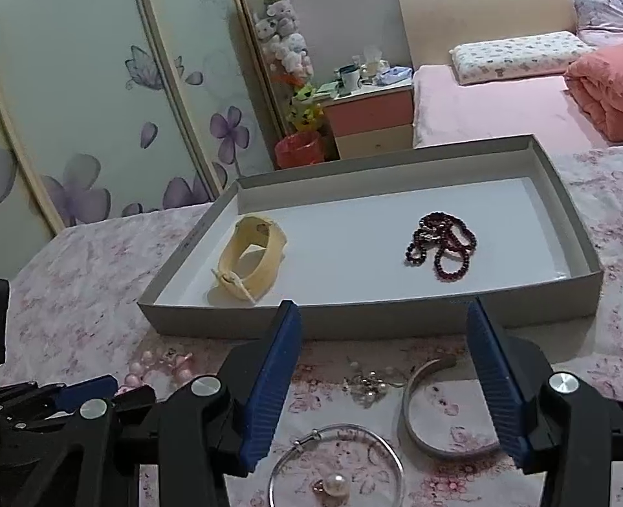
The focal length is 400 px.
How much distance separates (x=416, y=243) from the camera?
0.295 m

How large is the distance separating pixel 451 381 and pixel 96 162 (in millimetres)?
1273

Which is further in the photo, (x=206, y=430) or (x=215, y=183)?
(x=215, y=183)

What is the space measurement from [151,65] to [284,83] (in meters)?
0.849

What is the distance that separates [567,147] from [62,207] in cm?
145.2

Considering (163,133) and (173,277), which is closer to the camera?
(173,277)

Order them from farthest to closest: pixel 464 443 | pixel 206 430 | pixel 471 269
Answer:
pixel 471 269
pixel 464 443
pixel 206 430

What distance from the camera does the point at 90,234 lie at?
0.573 meters

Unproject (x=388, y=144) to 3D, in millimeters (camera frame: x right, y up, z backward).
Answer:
(379, 543, -1921)

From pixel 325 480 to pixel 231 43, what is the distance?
7.008 ft

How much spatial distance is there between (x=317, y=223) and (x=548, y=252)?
8.23 inches

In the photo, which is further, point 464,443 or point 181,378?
point 181,378

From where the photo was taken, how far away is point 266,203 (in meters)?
0.435

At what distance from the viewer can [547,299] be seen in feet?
0.617

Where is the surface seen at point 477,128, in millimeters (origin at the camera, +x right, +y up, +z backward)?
(523, 395, -1148)

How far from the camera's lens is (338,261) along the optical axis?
31.8 centimetres

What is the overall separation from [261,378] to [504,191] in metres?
0.303

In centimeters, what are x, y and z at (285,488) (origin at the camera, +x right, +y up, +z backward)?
(-1.8, -12.0, -18.0)

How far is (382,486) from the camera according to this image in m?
0.165

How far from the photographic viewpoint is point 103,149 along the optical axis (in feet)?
3.843

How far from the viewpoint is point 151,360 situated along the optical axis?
291 millimetres

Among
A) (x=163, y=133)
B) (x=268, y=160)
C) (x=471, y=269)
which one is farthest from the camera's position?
(x=268, y=160)

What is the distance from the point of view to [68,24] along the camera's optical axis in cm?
96.5
